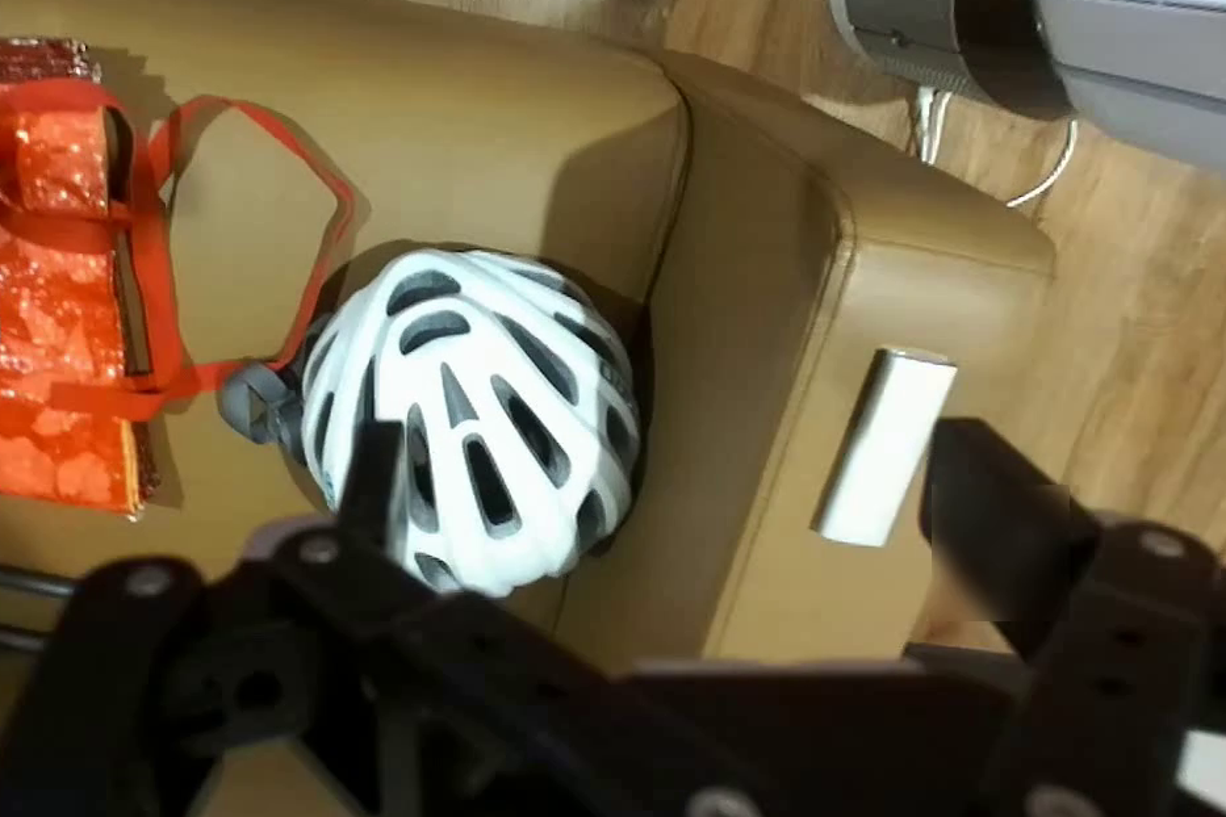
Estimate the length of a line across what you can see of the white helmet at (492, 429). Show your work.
Physical size ≈ 22.0 cm
Endpoints: (343, 306), (613, 530)
Apparent size = √((613 - 343)² + (530 - 306)²) = 351 px
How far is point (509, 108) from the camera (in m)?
0.607
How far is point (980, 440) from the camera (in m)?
0.146
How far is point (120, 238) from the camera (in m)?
0.577
